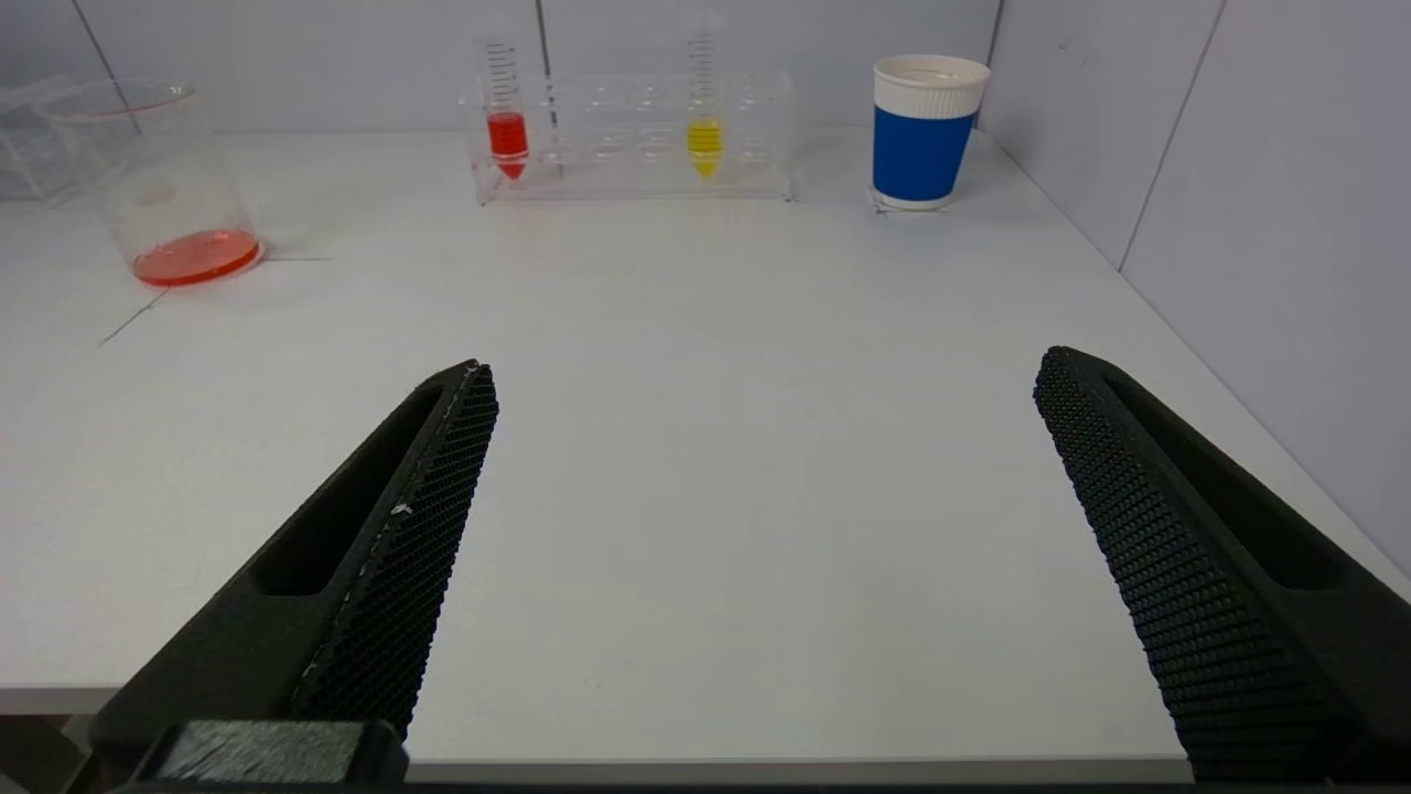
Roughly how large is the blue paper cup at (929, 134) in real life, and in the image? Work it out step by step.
True span ≈ 11.1 cm
Opposite edges: (928, 209), (931, 55)
Span in the image = √((931 - 928)² + (209 - 55)²) = 154 px
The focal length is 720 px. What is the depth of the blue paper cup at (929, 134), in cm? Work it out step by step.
Depth = focal length × true span / span in the image = 720 × 11.1 / 154 = 51.9 cm
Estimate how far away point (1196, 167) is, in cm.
37.3
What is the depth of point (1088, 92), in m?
0.477
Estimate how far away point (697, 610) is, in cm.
25.1
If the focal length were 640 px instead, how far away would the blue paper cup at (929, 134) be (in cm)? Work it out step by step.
Depth = focal length × true span / span in the image = 640 × 11.1 / 154 = 46.1 cm
